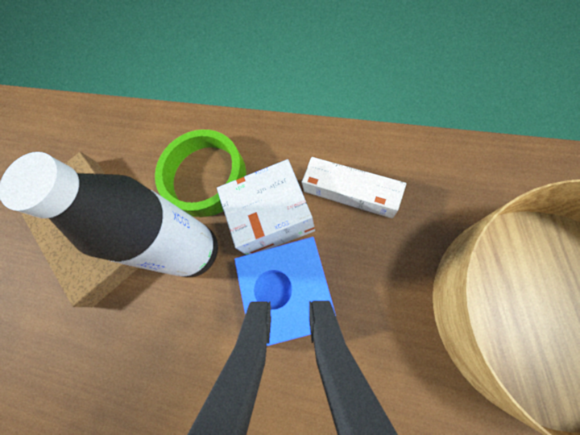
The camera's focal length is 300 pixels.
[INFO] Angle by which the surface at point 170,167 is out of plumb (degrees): 0
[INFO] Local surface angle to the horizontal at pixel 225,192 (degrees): 0
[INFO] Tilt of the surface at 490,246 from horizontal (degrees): 0
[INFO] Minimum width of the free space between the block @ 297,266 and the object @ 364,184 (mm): 47
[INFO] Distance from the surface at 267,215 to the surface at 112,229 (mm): 119
